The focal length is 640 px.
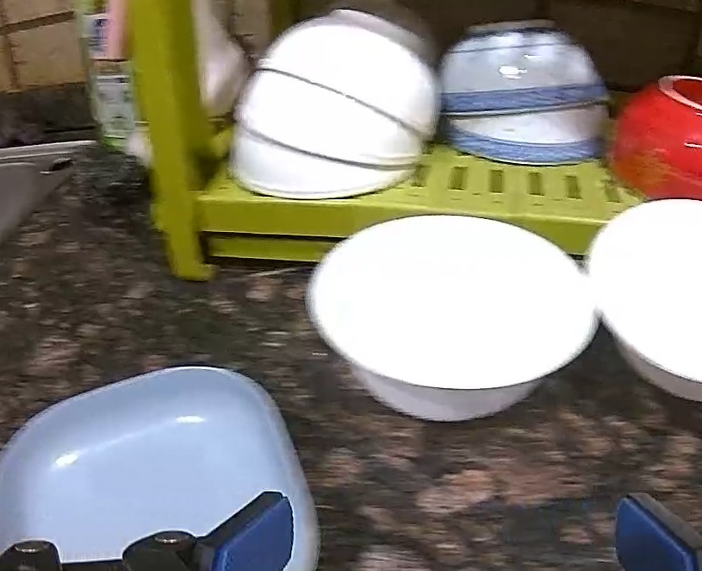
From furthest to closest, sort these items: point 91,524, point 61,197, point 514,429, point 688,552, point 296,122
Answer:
point 61,197 → point 296,122 → point 514,429 → point 91,524 → point 688,552

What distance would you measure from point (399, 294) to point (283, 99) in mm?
133

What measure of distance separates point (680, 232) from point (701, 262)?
2.1 centimetres

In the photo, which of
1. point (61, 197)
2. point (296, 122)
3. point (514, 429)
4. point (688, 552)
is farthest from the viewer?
point (61, 197)

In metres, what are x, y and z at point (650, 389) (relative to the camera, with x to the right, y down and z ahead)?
(0.157, 0.053, 0.310)

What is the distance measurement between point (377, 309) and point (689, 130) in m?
0.21

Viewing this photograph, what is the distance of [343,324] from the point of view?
298 millimetres

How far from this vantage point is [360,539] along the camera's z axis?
25.4cm

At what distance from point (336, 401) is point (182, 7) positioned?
0.782ft

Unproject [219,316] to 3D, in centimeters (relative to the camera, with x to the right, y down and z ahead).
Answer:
(-8.0, 1.8, 38.6)

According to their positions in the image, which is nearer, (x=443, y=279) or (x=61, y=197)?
(x=443, y=279)

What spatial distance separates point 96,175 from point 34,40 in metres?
0.30

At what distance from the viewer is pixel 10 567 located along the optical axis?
8.6 centimetres

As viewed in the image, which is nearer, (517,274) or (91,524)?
(91,524)

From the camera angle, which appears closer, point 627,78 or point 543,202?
point 543,202

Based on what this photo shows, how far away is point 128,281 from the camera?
0.43 m

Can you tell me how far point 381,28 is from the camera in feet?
1.22

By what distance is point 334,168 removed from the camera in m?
0.37

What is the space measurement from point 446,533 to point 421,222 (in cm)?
16.2

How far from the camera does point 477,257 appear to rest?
33.9 centimetres

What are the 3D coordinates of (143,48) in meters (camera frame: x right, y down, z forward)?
(-0.117, -0.130, 0.326)

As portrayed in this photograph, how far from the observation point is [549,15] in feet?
1.79

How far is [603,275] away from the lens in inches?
11.89
